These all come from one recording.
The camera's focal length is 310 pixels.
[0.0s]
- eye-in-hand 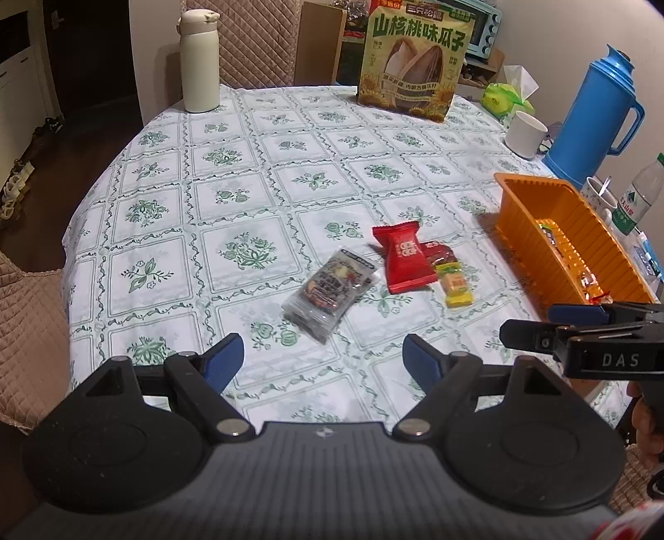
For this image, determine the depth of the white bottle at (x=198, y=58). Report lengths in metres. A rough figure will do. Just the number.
0.39
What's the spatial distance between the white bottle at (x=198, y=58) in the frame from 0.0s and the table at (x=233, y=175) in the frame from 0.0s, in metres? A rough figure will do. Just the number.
0.24
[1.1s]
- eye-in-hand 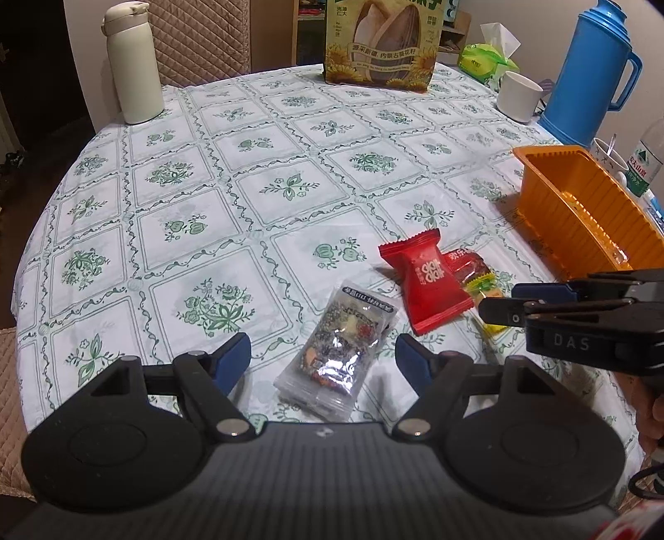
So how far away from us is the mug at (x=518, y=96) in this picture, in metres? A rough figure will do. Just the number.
0.43
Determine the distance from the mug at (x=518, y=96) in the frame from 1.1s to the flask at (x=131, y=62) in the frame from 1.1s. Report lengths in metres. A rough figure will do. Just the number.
0.63
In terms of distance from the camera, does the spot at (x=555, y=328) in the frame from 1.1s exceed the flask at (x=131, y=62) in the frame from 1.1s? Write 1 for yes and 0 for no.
0
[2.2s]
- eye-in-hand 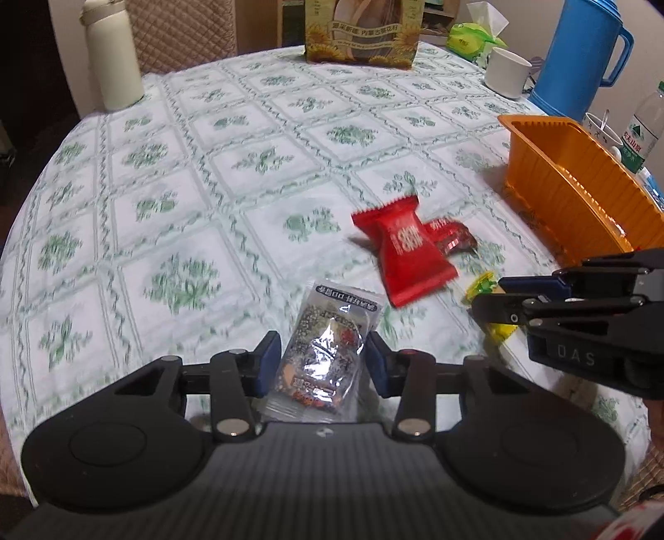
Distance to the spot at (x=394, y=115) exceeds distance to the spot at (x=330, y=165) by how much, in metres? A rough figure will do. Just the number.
0.07
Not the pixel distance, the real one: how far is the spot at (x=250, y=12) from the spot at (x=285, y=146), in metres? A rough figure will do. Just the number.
1.01
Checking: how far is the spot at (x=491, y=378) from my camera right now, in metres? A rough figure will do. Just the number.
0.08
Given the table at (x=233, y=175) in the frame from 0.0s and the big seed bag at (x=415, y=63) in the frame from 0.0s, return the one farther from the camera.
big seed bag
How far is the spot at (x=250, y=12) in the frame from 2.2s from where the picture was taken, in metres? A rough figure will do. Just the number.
0.84
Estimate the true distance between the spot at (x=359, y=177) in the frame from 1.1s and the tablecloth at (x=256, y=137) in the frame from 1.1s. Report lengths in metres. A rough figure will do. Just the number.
0.13
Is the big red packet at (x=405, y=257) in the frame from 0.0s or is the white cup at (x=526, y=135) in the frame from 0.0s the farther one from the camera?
white cup
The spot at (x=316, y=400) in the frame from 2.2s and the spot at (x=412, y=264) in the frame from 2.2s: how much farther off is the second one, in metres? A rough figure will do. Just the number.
0.06
